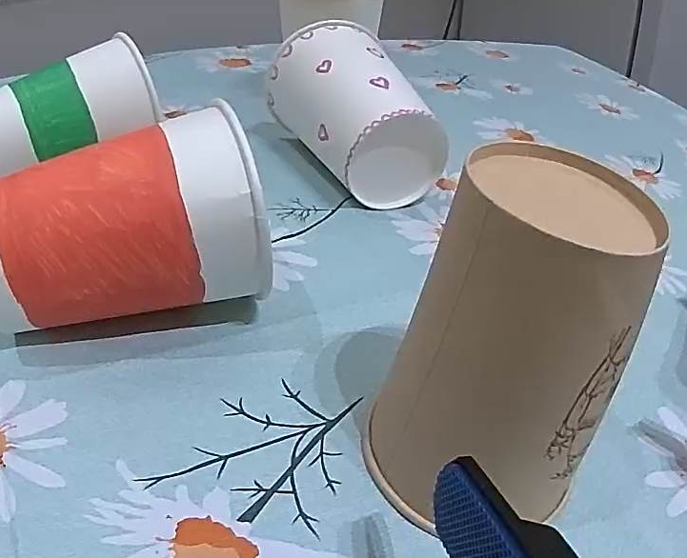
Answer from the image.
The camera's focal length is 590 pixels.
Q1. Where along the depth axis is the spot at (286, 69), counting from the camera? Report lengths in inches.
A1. The depth is 11.6 inches.

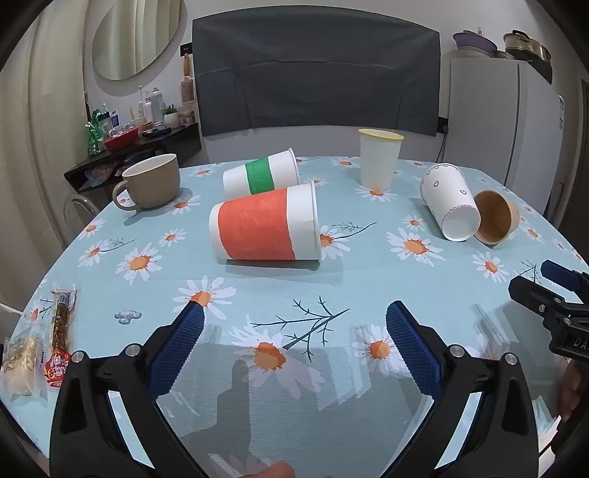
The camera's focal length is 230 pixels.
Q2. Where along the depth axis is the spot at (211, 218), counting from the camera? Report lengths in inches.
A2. The depth is 7.1 inches.

